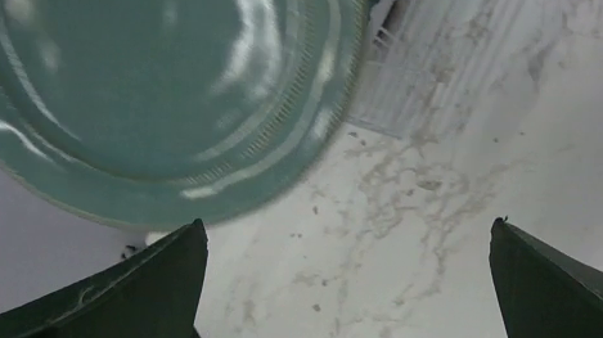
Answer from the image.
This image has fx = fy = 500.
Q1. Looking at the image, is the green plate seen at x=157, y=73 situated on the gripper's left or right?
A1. Left

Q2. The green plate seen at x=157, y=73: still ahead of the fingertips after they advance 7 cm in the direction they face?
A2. Yes

